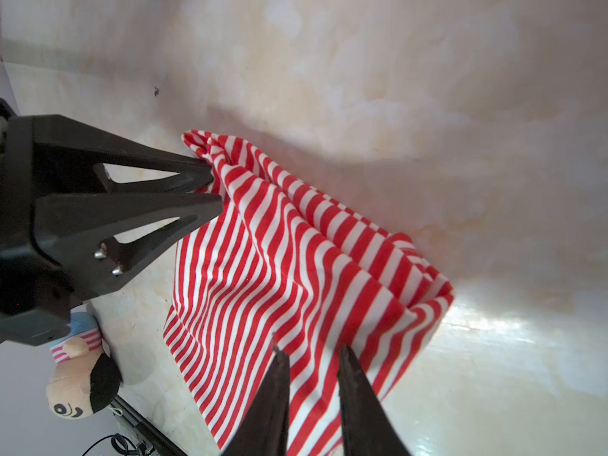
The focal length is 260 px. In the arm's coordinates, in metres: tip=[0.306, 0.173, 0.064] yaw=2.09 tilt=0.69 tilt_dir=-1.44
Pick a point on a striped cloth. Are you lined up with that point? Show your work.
Striped cloth: pixel (293, 276)
Going straight down, the gripper lands at: (327, 347)
Offset right in the image ≈ -0.031 m
Offset up in the image ≈ 0.014 m
Image right, in the arm's axes = (cos(yaw), sin(yaw)) = (cos(2.09), sin(2.09)) = (-0.496, 0.868)
Image up, in the arm's axes = (-sin(yaw), cos(yaw)) = (-0.868, -0.496)
Move = offset right * image right + offset up * image up = -0.031 * (-0.496, 0.868) + 0.014 * (-0.868, -0.496) = (0.003, -0.034) m
New position = tip + move = (0.306, 0.173) + (0.003, -0.034) = (0.309, 0.139) m
Length of the move = sqrt(0.003^2 + (-0.034)^2) = 0.034 m
Lined up (within 0.02 m)? 0.034 >= 0.02, so no
